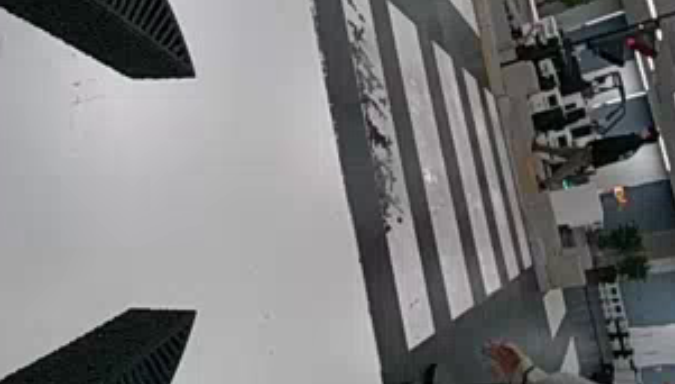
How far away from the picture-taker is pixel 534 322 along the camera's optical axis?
17.569 ft

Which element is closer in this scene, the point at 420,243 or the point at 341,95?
the point at 341,95

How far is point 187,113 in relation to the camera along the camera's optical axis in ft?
1.542

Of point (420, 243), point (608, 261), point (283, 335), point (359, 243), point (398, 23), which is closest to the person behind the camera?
point (283, 335)

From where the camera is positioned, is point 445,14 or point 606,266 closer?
point 445,14

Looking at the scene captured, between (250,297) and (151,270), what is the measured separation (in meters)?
0.117

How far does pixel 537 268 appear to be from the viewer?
6.156 metres

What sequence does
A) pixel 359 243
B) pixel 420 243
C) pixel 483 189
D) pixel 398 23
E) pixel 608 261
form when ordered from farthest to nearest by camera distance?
pixel 608 261
pixel 483 189
pixel 398 23
pixel 420 243
pixel 359 243

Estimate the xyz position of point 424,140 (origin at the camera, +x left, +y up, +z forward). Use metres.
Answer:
(-0.624, 0.366, 3.428)

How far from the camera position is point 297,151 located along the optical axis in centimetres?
61.6

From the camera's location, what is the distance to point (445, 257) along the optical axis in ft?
10.696

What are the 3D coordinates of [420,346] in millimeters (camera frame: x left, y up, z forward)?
(-452, -839, 2616)

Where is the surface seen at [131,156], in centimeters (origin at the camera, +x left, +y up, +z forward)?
(16.7, 2.9, 40.5)

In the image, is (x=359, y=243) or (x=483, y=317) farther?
(x=483, y=317)

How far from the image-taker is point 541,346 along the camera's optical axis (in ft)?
17.627

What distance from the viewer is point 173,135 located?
0.449 meters

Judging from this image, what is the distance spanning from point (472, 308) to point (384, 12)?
86.57 inches

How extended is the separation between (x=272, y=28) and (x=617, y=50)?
20.913 ft

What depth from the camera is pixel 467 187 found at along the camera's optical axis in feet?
13.586

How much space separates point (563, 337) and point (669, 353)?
774.9cm

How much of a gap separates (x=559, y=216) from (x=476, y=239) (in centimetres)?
491.3

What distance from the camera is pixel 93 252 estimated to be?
36.0 cm

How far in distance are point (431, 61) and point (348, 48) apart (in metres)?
1.544
